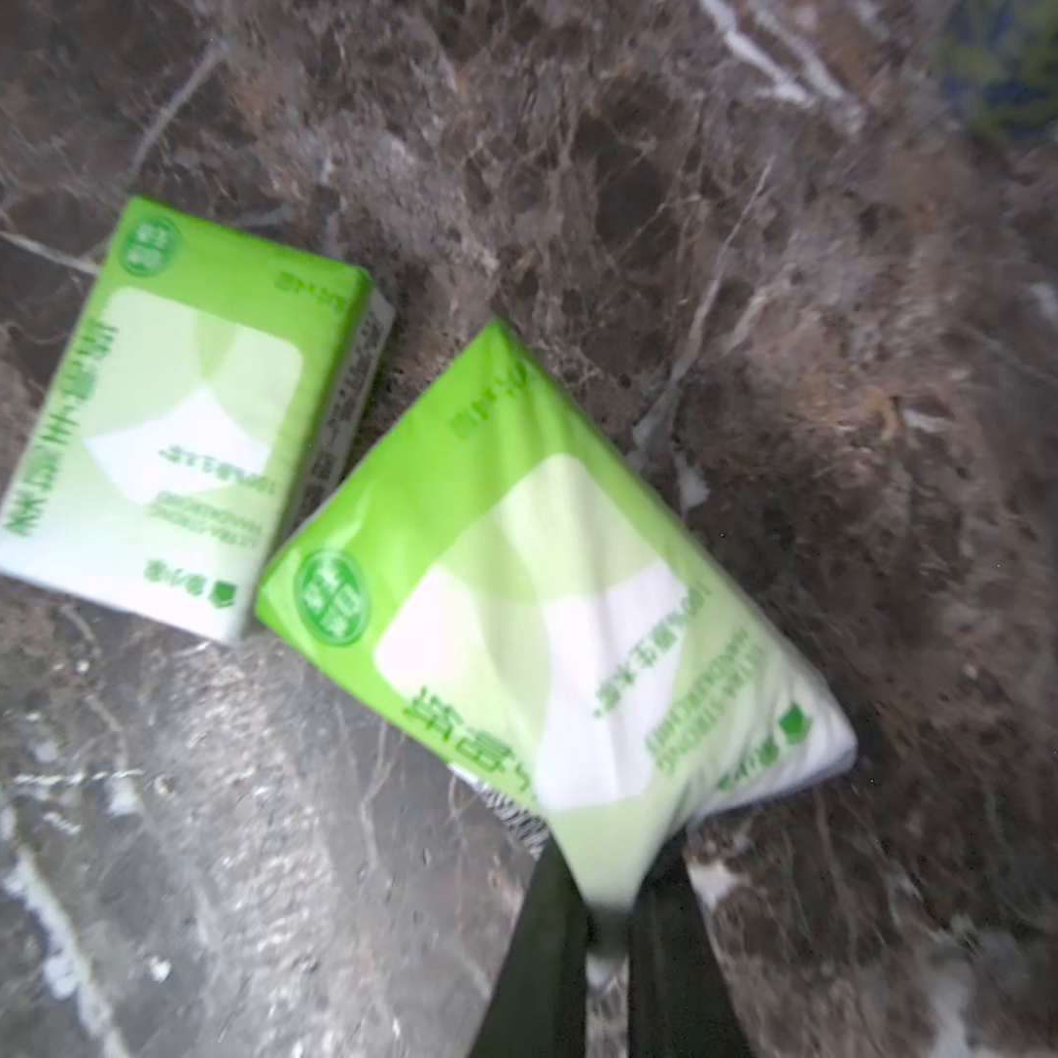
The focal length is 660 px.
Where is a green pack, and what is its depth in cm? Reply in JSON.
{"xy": [496, 585], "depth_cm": 8.5}
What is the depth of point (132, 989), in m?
0.137
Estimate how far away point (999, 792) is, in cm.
13.9
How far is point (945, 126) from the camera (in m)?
0.157
